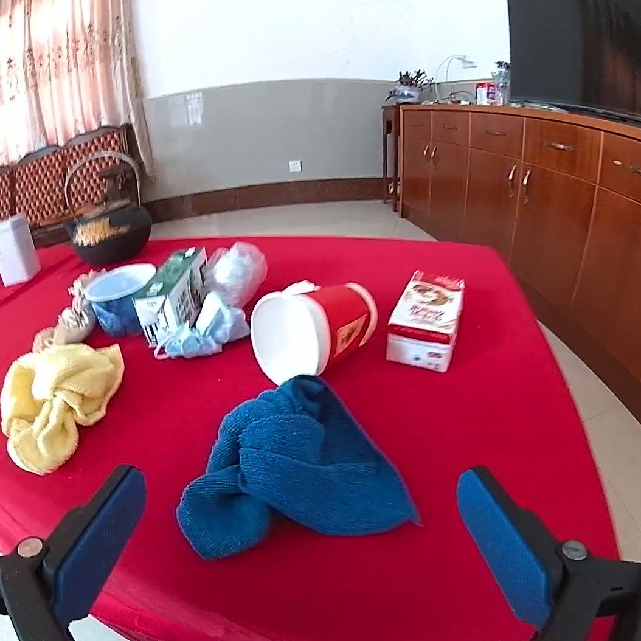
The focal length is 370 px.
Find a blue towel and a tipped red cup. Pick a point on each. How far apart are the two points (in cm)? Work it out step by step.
Blue towel: pixel (297, 476), depth ≈ 17.2 cm
Tipped red cup: pixel (315, 330), depth ≈ 23.7 cm
Gap in the image plane ≈ 7.5 cm
Depth gap = 23.7 - 17.2 = 6.5 cm
Distance = √(gap in the image plane² + depth gap²) = √(7.5² + 6.5²) = 9.9 cm
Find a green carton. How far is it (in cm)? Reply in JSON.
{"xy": [173, 294], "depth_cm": 31.2}
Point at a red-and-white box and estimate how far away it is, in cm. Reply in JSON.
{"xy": [428, 324], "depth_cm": 27.1}
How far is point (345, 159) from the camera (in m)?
2.476
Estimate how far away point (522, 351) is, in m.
0.289
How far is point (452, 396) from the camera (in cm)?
25.4
